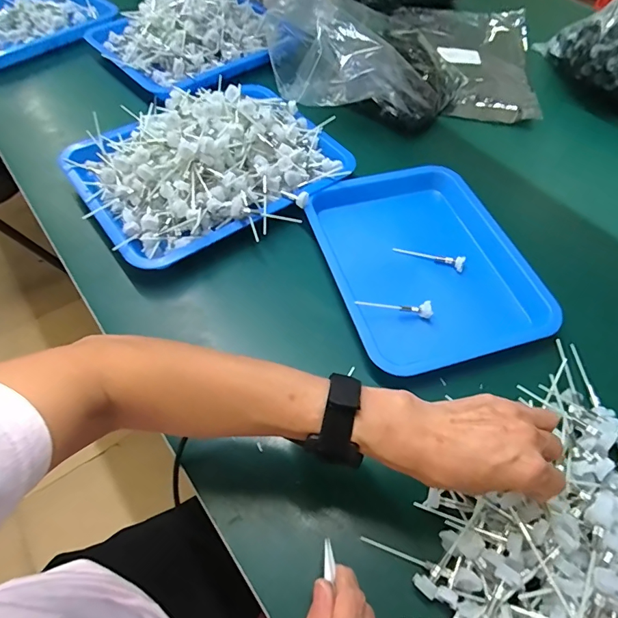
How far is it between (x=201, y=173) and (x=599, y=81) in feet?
2.398

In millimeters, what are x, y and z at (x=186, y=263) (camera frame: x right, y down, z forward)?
(-145, -54, 503)

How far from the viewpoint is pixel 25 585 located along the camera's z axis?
401mm

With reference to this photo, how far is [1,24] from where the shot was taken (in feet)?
2.787

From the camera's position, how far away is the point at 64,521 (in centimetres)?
105.8

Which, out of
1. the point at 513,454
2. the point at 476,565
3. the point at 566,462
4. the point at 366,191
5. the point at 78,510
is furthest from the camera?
the point at 78,510

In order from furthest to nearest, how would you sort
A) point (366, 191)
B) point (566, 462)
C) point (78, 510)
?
1. point (78, 510)
2. point (366, 191)
3. point (566, 462)

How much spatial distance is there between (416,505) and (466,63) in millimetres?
797

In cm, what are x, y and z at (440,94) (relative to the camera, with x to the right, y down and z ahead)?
(20.9, -34.0, 67.5)

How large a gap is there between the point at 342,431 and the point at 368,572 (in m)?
0.146

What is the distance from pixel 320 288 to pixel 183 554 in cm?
33.7

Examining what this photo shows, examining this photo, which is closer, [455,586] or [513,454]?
[513,454]

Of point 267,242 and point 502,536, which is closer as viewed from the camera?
point 502,536

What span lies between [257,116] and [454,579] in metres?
0.546

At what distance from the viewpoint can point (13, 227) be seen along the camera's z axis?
1.202 m

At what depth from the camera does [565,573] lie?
314 mm

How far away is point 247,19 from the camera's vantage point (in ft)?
2.617

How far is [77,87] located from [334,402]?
819 millimetres

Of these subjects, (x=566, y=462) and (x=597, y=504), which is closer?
(x=597, y=504)

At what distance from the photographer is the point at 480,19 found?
911 mm

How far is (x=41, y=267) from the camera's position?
1.496 m

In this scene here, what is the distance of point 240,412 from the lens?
0.277 meters

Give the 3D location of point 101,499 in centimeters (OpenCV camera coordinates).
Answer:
(-53.9, 49.5, 110.4)
